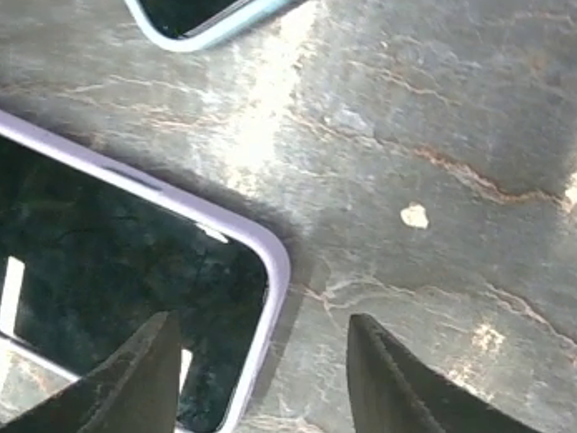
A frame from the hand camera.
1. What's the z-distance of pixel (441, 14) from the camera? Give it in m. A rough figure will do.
Maybe 0.16 m.
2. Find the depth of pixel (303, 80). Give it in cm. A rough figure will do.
Estimated at 17 cm.
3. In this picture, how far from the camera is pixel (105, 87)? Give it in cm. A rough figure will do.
The camera is 19 cm from pixel (105, 87).
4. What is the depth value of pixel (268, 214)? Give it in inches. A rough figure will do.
Roughly 7 in.
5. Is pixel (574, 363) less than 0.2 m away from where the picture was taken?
Yes
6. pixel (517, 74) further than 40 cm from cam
No
